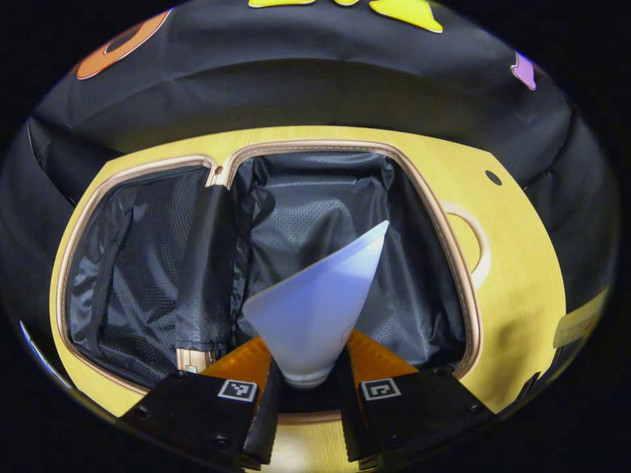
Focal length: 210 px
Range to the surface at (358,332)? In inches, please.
5 inches.
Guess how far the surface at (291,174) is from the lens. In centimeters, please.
25 centimeters.
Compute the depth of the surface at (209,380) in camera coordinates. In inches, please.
2 inches.
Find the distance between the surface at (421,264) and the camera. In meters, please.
0.18 meters.
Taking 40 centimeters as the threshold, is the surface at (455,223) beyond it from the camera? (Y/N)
N.
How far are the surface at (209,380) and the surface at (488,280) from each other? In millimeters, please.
345 millimeters.
